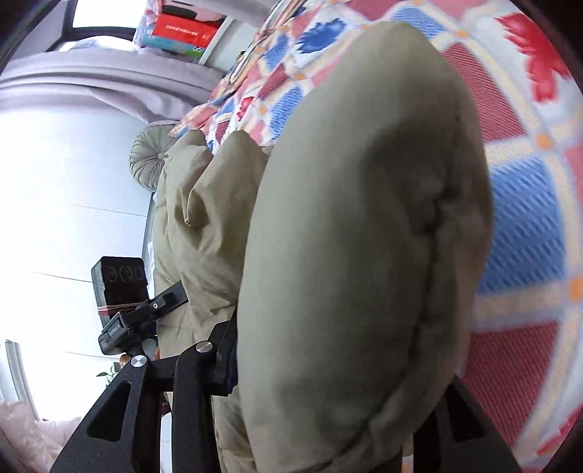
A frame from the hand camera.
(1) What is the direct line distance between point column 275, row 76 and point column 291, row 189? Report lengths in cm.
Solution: 45.4 centimetres
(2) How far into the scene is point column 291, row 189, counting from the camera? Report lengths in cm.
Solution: 5.4 centimetres
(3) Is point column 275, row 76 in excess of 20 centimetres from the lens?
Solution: yes
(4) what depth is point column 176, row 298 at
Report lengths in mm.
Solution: 153 millimetres
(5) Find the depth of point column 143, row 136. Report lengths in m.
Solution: 0.838 metres
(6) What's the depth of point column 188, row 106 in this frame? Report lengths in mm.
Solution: 863 millimetres
